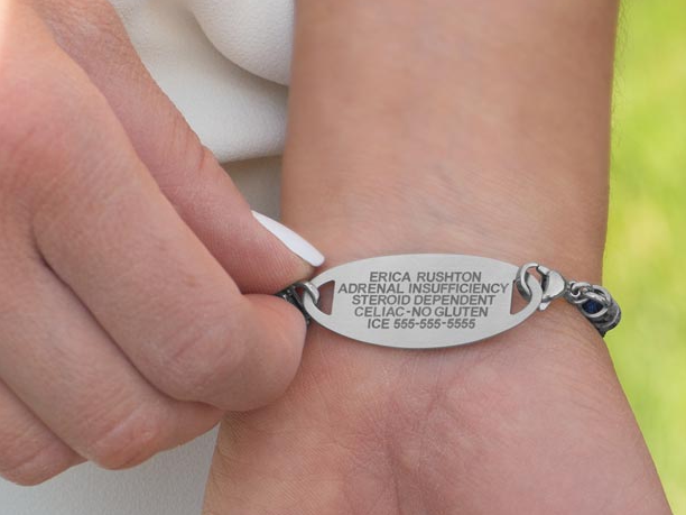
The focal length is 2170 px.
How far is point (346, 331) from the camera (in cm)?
39.0
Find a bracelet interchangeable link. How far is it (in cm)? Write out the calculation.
Pixel: (439, 300)
Endpoints: (281, 296), (614, 300)
Apparent size = sqrt((614 - 281)^2 + (300 - 296)^2) = 333 px
True size ≈ 6.0 cm
Depth = focal length * true size / apparent size = 2170 * 6.0 / 333 = 39.1 cm
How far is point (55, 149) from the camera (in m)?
0.32
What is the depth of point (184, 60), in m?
0.38
